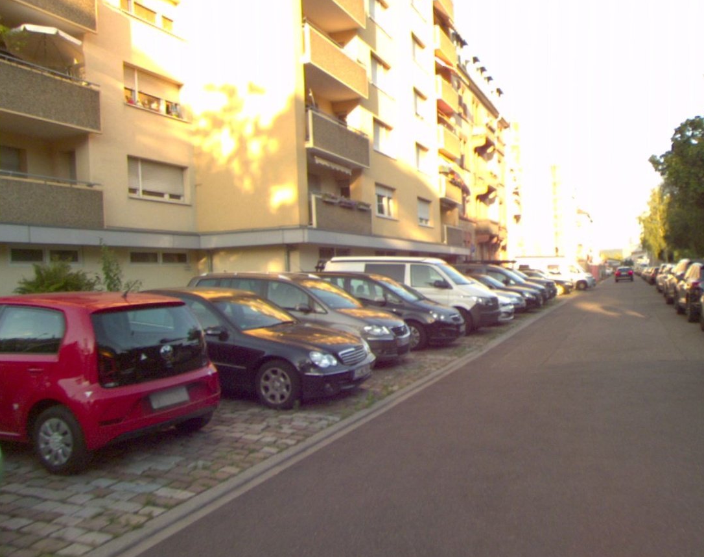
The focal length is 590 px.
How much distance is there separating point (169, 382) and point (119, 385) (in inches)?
18.5

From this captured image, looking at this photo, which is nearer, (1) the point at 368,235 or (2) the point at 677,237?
(1) the point at 368,235

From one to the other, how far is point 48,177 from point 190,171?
13.5 feet

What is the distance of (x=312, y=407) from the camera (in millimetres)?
7252

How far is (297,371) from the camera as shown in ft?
23.7

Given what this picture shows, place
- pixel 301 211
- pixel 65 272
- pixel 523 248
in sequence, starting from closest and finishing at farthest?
pixel 65 272, pixel 301 211, pixel 523 248

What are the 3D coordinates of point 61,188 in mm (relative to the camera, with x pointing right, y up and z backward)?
(-7218, 2277, -16476)

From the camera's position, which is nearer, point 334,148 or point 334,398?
point 334,398

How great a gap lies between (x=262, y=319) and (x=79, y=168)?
38.1 feet

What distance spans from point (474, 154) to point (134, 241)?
2788 cm

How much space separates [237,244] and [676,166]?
75.6ft

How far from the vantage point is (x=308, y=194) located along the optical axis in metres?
19.8

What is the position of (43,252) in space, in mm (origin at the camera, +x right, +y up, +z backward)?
(-7707, 649, -16584)

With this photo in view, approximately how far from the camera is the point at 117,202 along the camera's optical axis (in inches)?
720

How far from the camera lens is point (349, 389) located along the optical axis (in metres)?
7.35

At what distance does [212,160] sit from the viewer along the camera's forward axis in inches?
812

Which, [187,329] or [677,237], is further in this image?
[677,237]

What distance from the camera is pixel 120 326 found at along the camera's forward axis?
5.63 meters

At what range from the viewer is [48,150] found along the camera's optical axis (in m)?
18.3

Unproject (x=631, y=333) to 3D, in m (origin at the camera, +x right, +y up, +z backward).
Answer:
(6.67, -1.30, -13.14)

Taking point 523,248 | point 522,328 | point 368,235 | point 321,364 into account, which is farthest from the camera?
point 523,248

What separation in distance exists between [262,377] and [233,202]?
13.6 metres

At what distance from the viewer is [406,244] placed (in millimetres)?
25656
